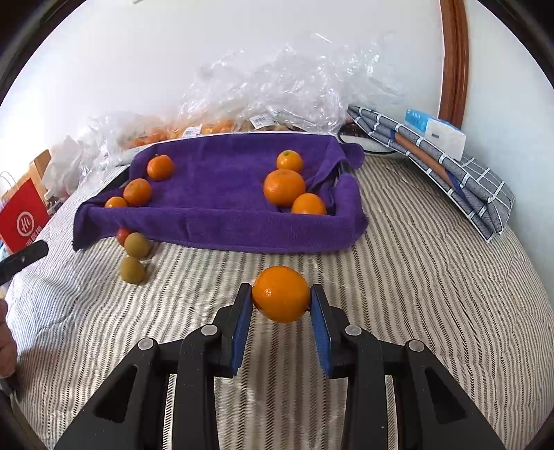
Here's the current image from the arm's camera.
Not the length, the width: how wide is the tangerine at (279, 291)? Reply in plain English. A gripper closing on the tangerine at (279, 291) needs an opening of about 3.1 cm.
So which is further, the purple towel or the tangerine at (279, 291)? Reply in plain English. Measured from the camera, the farther of the purple towel and the tangerine at (279, 291) is the purple towel.
